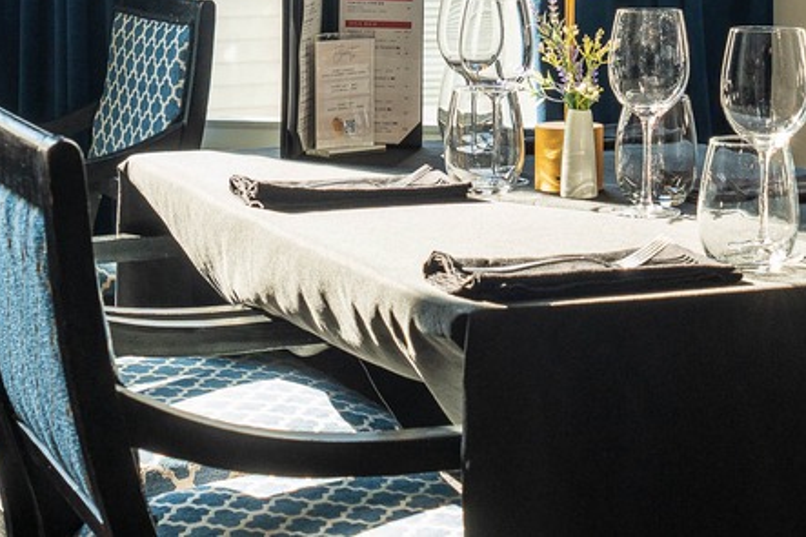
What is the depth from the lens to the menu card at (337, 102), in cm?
254.3
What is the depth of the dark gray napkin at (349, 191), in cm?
212.3
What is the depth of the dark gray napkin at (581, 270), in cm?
158.3
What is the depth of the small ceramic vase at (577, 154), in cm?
220.3
